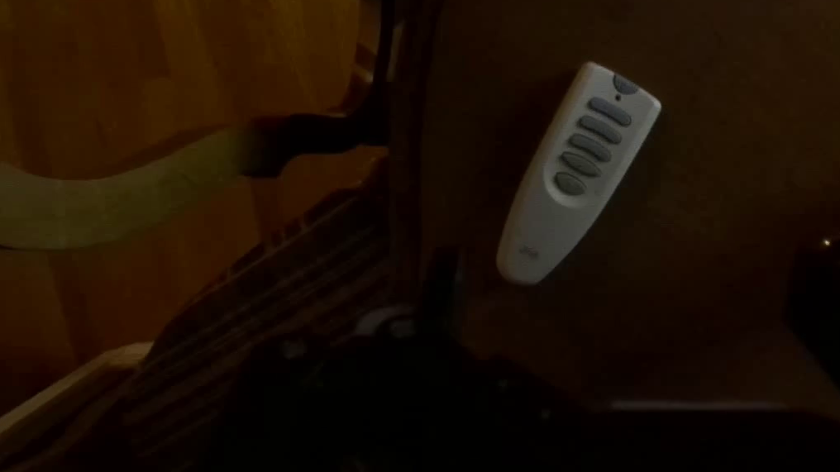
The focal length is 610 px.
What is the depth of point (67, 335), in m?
1.227
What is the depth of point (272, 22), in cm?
105.5
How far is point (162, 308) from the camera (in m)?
1.216
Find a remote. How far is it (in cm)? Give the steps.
Pixel: (606, 113)
Edges: (512, 281), (626, 79)
Apparent size = √((626 − 512)² + (281 − 79)²) = 232 px
Physical size ≈ 13.0 cm
Distance = focal length × physical size ÷ apparent size = 610 × 13.0 ÷ 232 = 34.2 cm
